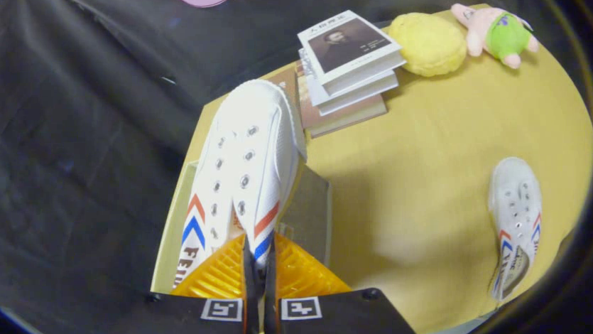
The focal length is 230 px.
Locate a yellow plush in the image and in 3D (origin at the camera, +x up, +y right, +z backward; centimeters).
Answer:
(429, 42), at (25.0, 26.2, -32.3)

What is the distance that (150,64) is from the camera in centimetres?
76.9

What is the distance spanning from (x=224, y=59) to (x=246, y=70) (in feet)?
0.34

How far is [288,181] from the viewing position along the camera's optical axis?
0.458 ft

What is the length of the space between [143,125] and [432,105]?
1.01m

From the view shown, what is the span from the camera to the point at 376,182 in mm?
382

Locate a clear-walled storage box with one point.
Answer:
(313, 209)

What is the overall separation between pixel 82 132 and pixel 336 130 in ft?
2.81

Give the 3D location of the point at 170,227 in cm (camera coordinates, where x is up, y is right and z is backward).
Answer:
(-11.7, -19.5, -32.3)

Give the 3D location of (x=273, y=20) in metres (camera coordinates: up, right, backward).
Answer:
(0.559, -0.057, -0.637)

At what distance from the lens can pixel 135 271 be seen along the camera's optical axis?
25.44 inches

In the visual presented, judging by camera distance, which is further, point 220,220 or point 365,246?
point 365,246

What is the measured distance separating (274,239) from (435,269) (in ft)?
0.94

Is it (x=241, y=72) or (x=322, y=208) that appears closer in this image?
(x=322, y=208)

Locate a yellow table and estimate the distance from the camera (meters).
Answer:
(427,194), 0.327 meters

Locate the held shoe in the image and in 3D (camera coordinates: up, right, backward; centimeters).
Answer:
[244, 180], at (-1.0, -3.1, -13.8)

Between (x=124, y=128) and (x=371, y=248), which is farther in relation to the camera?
(x=124, y=128)

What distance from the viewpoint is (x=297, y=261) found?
4.46 inches

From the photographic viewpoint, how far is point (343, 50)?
0.40m

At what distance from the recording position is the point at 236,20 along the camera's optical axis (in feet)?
2.07

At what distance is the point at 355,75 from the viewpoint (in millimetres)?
376
